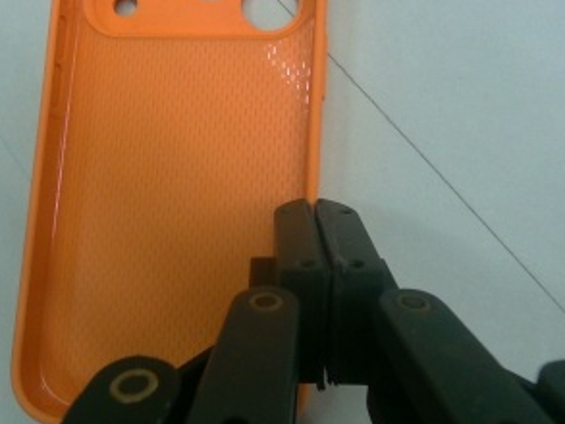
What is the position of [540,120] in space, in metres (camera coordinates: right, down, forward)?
(0.068, -0.024, 0.112)

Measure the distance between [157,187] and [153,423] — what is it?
0.206ft

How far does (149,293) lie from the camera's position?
98mm

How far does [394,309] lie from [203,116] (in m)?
0.07

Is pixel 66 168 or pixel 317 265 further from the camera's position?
pixel 66 168

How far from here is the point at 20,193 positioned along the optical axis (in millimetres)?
123

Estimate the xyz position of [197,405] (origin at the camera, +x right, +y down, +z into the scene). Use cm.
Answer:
(-1.0, 2.3, 4.9)

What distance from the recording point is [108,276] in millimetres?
100

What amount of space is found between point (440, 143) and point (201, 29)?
70 mm

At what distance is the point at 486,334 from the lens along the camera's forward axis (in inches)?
4.17

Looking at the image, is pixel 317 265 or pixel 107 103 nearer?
pixel 317 265

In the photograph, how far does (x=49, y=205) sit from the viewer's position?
0.330ft

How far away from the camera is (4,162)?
0.12 metres

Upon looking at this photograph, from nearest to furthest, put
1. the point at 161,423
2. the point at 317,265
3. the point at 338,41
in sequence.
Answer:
1. the point at 161,423
2. the point at 317,265
3. the point at 338,41

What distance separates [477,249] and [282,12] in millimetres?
86

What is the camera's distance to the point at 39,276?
0.321 feet

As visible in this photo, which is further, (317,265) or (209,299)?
(209,299)

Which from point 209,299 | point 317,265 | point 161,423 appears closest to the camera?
point 161,423

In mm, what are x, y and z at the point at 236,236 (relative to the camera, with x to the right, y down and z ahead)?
(-11, 6, 99)

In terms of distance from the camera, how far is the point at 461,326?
0.06m

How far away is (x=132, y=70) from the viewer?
107 millimetres
